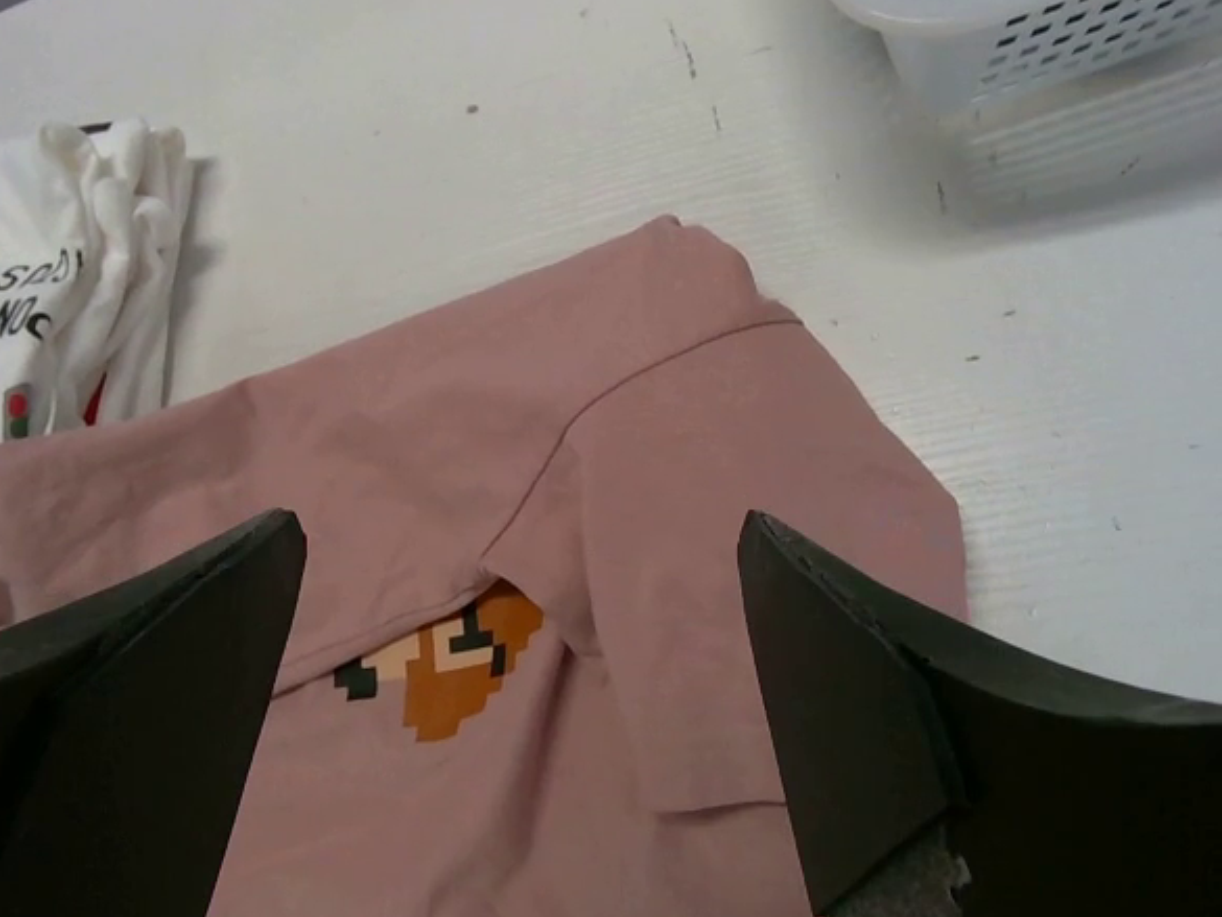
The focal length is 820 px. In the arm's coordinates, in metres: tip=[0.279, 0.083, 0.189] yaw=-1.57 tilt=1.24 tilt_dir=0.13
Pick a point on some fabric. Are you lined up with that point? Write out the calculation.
Fabric: pixel (32, 247)
Where the gripper would land if it went straight down: (686, 623)
Offset right in the picture ≈ -0.310 m
Offset up in the picture ≈ 0.186 m
Picture right, in the arm's axes = (cos(yaw), sin(yaw)) = (cos(-1.57), sin(-1.57)) = (0.001, -1.000)
Picture up, in the arm's axes = (-sin(yaw), cos(yaw)) = (1.000, 0.001)
Move = offset right × picture right + offset up × picture up = -0.310 × (0.001, -1.000) + 0.186 × (1.000, 0.001) = (0.186, 0.310) m
Goal = tip + move = (0.279, 0.083) + (0.186, 0.310) = (0.465, 0.393) m
Distance to move = √(0.186² + 0.310²) = 0.362 m
Lined up (within 0.02 m)? 0.362 ≥ 0.02, so no
